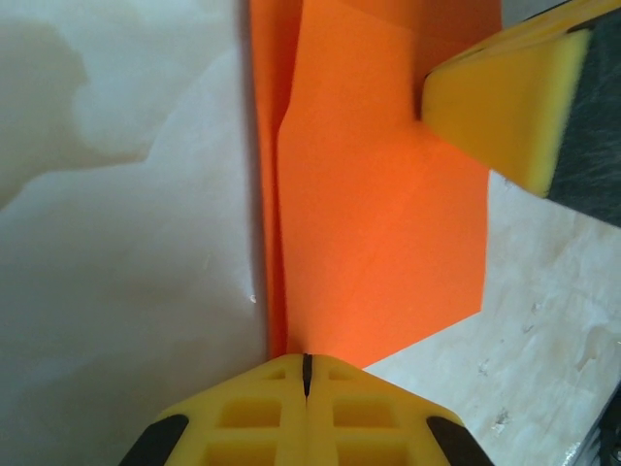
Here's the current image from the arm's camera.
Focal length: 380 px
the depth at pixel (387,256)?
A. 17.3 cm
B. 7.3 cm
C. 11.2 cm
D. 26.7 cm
C
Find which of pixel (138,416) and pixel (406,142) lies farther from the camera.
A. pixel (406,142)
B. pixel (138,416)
A
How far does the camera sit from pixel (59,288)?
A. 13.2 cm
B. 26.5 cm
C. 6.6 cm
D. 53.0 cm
C
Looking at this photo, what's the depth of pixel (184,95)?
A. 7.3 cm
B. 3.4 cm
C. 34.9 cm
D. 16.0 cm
A
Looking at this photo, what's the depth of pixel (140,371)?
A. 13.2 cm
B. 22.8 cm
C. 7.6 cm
C
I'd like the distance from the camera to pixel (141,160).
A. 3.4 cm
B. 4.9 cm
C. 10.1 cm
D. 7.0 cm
D
